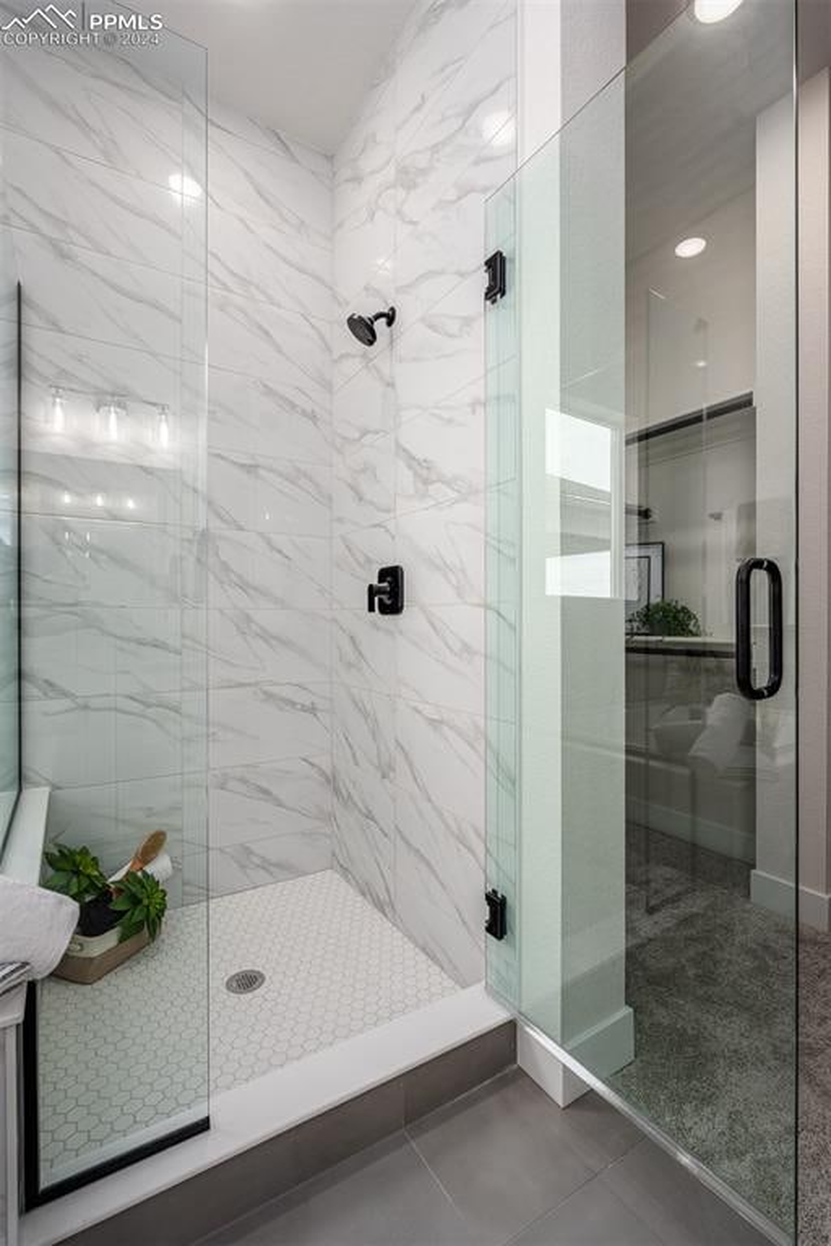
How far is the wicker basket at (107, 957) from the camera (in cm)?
122.2
